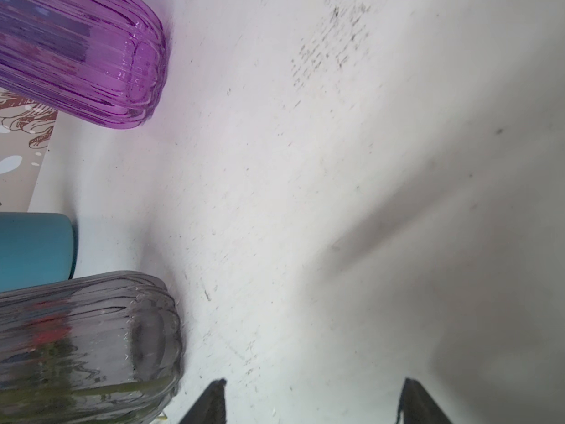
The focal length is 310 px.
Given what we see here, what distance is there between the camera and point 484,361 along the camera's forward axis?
87mm

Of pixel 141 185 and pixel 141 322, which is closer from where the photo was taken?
pixel 141 322

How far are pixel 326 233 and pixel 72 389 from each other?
0.169 metres

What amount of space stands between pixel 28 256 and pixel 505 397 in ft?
1.587

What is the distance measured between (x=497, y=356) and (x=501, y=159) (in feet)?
0.184

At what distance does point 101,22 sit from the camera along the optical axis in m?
0.246

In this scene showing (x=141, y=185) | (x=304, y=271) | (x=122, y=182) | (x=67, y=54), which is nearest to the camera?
(x=304, y=271)

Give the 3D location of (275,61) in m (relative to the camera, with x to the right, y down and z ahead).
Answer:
(-0.003, -0.077, 0.172)

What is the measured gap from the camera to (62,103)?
260 millimetres

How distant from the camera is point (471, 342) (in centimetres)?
9.0

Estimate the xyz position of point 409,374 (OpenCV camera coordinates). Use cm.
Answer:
(4.6, 5.4, 10.4)

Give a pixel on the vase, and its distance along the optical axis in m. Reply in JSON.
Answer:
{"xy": [20, 353], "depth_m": 0.185}

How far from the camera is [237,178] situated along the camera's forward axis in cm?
18.8

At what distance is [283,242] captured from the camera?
155 millimetres

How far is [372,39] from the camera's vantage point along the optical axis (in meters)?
0.127

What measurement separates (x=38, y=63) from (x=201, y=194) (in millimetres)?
148

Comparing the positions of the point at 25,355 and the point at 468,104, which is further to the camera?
the point at 25,355

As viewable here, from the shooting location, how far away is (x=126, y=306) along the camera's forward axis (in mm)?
213
